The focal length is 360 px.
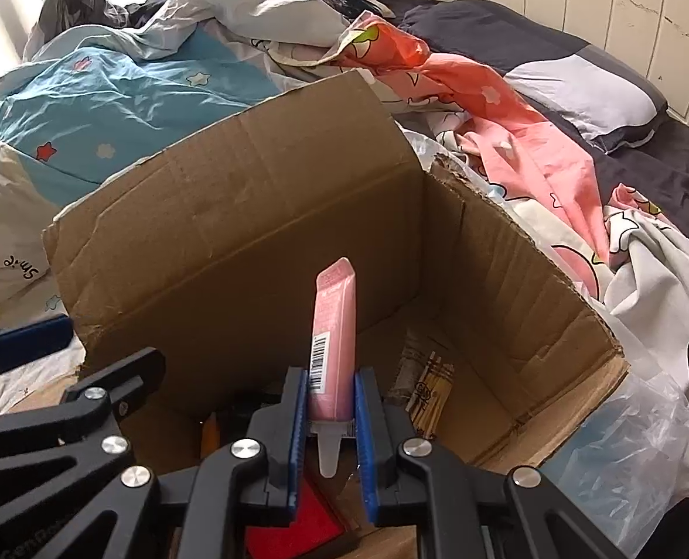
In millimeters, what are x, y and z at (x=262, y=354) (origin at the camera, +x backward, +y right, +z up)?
(-261, -61, -56)

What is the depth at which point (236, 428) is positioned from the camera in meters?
0.25

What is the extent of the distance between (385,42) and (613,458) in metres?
0.56

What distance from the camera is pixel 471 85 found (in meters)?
0.44

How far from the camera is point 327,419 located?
0.11 metres

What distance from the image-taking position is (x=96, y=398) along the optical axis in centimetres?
8.9

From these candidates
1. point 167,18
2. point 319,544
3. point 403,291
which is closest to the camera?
point 319,544

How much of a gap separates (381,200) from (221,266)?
10.1 cm

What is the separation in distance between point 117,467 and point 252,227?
14.2cm

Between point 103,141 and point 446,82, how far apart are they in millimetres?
479

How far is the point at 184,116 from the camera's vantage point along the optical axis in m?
0.40

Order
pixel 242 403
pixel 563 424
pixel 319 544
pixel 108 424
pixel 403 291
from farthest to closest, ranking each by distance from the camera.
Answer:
pixel 403 291, pixel 242 403, pixel 319 544, pixel 563 424, pixel 108 424

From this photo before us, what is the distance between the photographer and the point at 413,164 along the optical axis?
0.21 m

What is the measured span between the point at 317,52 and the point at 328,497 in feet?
1.73

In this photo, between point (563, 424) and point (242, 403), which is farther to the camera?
point (242, 403)

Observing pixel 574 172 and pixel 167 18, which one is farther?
pixel 167 18

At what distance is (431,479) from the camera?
65 mm

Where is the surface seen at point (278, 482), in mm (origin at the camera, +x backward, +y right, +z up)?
(-68, -14, -44)

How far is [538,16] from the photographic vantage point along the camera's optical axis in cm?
68.6

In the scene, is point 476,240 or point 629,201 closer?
point 476,240

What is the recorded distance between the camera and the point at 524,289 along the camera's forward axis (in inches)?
7.35

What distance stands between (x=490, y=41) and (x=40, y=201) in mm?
863

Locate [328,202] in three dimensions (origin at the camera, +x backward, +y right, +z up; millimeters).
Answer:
(-196, -9, 43)
